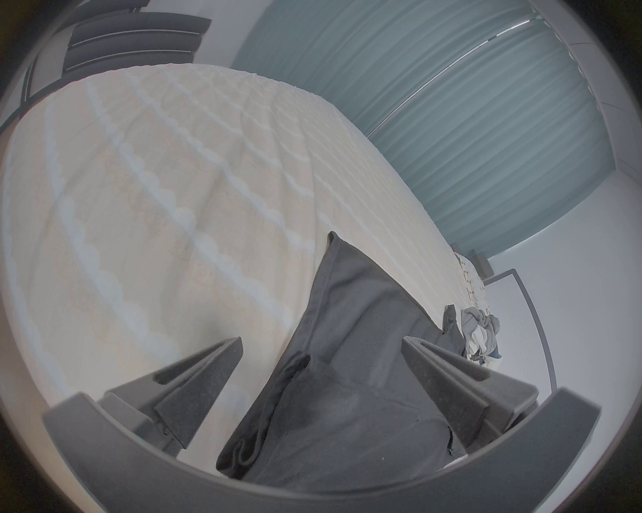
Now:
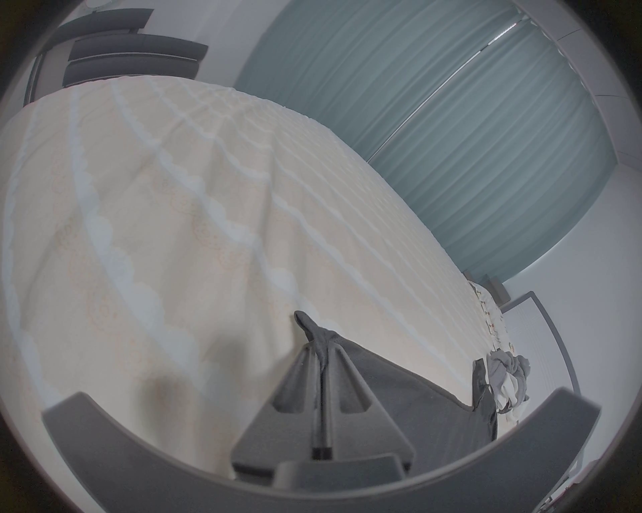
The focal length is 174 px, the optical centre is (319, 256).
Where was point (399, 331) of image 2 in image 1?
[386, 258]
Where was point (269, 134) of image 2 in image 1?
[296, 122]
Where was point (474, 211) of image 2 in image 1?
[466, 189]
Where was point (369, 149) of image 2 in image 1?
[370, 124]
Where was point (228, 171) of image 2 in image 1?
[286, 156]
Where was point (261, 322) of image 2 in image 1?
[321, 233]
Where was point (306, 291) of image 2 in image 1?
[336, 224]
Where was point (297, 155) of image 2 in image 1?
[317, 139]
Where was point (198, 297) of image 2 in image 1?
[296, 218]
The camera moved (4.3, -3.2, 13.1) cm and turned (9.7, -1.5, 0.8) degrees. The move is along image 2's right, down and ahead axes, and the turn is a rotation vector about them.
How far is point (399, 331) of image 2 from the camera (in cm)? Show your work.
Match in image 1: (386, 258)
Lens distortion: too large to triangulate
Depth by eye ≈ 18.2 cm
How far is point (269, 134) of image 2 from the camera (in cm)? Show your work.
Match in image 1: (296, 122)
Lens distortion: too large to triangulate
Depth by eye ≈ 28.2 cm
